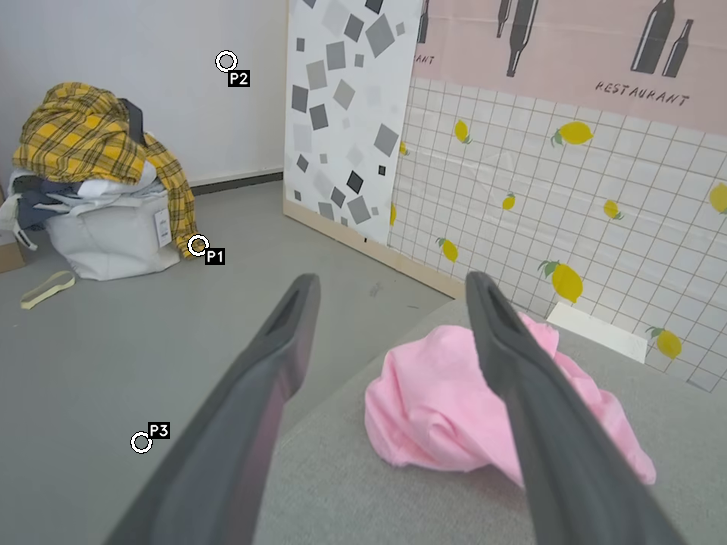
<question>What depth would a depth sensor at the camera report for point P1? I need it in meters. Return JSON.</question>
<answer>{"answer_m": 1.254}</answer>
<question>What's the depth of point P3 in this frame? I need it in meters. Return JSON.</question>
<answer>{"answer_m": 0.724}</answer>
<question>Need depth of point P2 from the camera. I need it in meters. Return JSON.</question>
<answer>{"answer_m": 1.528}</answer>
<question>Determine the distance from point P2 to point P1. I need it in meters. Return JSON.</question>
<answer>{"answer_m": 0.841}</answer>
